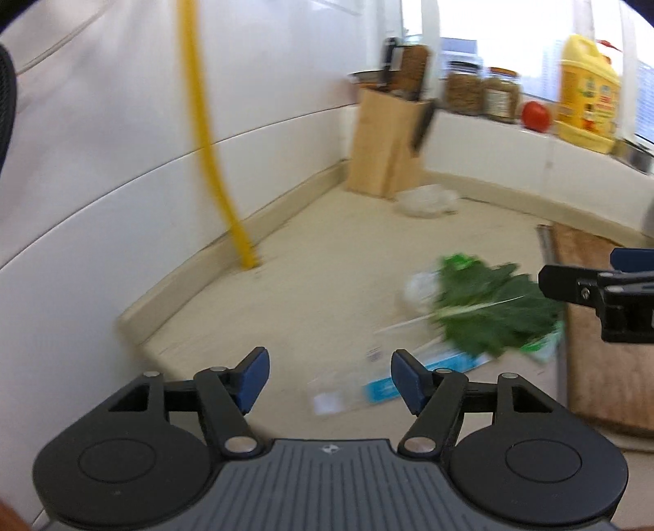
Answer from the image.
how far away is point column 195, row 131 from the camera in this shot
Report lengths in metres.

0.317 m, roughly.

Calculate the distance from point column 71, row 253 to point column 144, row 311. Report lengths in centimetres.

Around 11.5 cm.

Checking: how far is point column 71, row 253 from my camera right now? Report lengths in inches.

The camera is 8.7 in from point column 71, row 253.

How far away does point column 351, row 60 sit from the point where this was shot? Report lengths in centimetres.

Roughly 57.8 cm.

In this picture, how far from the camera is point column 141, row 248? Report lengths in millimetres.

About 303 mm.

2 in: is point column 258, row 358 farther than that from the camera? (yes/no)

yes

